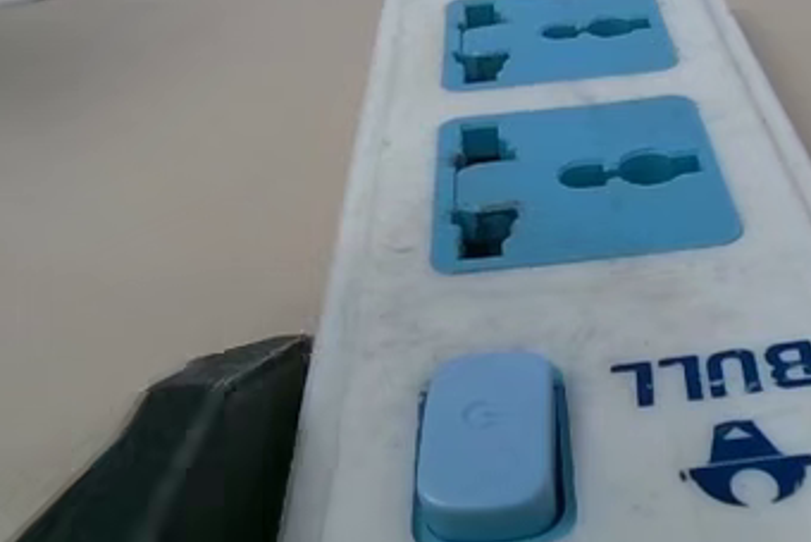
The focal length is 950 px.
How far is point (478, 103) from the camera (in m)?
0.119
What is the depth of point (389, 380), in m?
0.080
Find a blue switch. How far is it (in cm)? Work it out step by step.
Pixel: (490, 442)
Endpoints: (419, 452), (559, 447)
Span in the image = √((559 - 419)² + (452 - 447)²) = 140 px
Real span ≈ 1.1 cm
Distance = focal length · real span / span in the image = 950 · 1.1 / 140 = 7.5 cm
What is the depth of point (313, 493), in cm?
7.3
